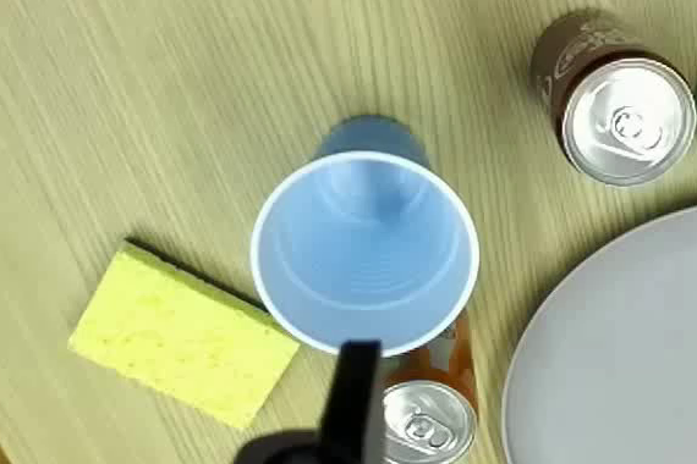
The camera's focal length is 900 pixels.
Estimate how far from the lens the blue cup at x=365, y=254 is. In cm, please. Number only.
45.0
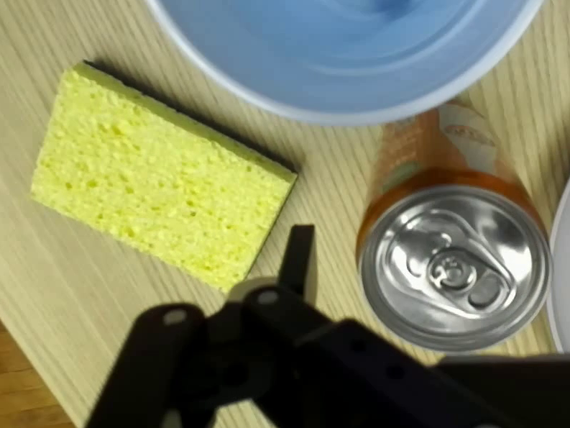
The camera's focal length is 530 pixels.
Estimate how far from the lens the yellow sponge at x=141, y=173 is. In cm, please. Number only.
24.1
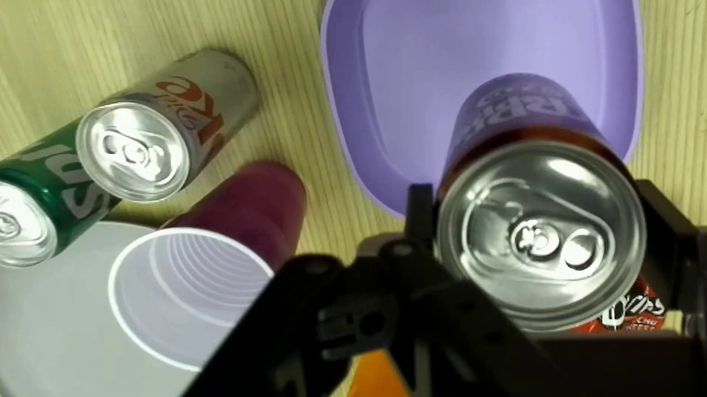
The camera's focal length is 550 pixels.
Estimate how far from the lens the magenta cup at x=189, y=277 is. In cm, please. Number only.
32.3
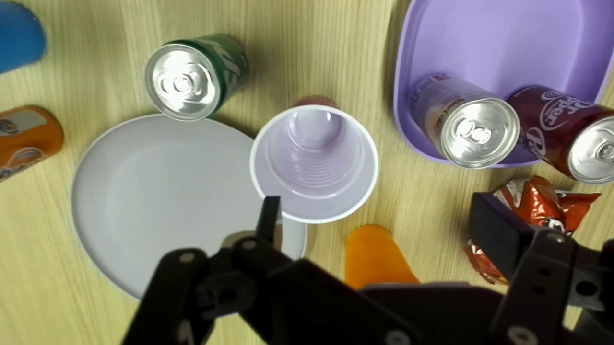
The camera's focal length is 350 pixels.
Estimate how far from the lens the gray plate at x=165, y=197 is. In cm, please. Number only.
40.0
